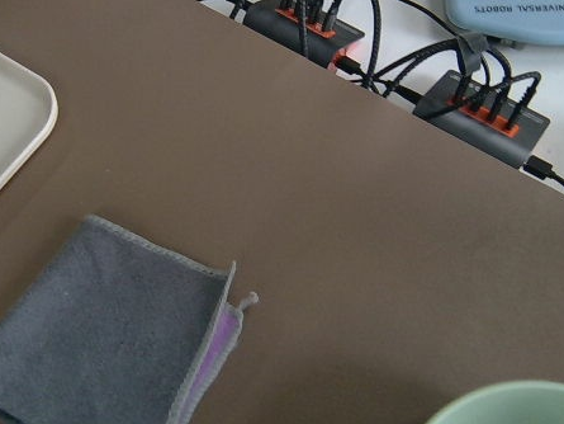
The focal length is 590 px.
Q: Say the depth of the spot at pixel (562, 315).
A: About 13.5 in.
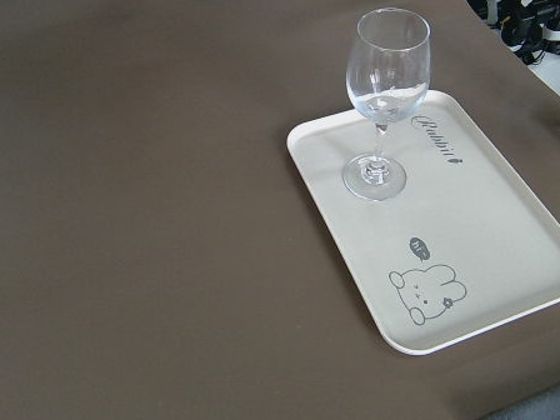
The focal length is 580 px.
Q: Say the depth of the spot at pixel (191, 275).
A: About 22.7 in.
